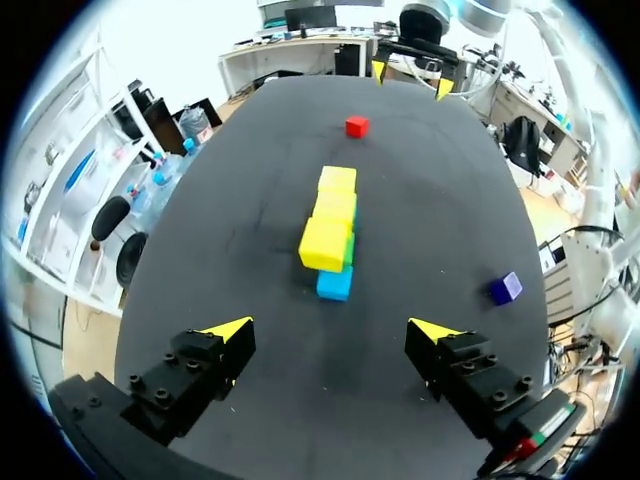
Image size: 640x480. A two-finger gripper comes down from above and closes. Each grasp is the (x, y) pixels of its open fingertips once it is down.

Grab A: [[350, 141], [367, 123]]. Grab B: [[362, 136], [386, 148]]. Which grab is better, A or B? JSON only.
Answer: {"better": "A", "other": "finger_hits_object"}

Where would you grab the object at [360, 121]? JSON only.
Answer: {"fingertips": [[337, 129], [374, 135]]}

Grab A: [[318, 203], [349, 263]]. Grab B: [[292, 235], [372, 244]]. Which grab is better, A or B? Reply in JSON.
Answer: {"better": "B", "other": "too_narrow"}

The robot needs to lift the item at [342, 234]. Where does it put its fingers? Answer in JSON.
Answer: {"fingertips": [[295, 227], [371, 235]]}

